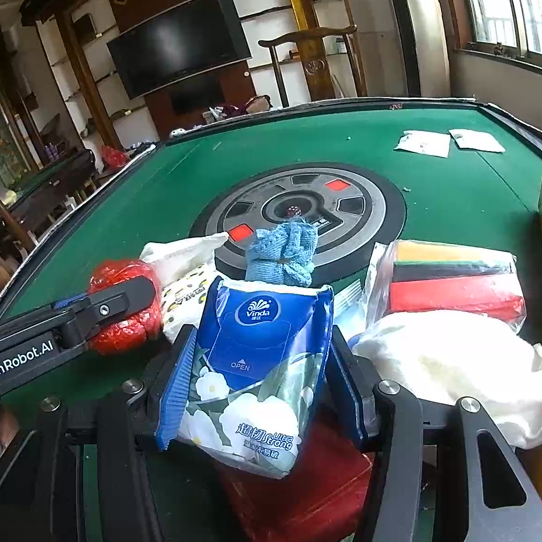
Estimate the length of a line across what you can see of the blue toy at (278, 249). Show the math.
Real size ≈ 4.5 cm
Endpoints: (249, 246), (313, 253)
Size in pixels = sqrt((313 - 249)^2 + (253 - 246)^2) = 64 px
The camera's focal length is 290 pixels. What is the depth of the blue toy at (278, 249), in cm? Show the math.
Depth = focal length * real size / size in pixels = 290 * 4.5 / 64 = 20.4 cm
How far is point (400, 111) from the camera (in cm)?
48.6
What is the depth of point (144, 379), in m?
0.082
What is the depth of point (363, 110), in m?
0.526
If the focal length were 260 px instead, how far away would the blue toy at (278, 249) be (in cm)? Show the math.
Depth = focal length * real size / size in pixels = 260 * 4.5 / 64 = 18.3 cm
